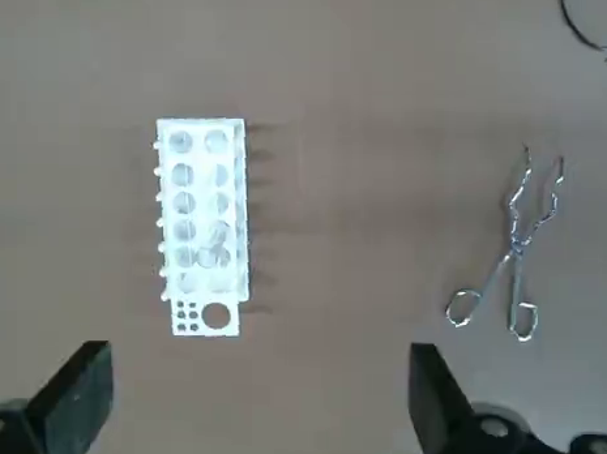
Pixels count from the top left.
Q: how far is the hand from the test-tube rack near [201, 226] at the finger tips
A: 0.36 metres
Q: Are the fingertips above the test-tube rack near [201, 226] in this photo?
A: no
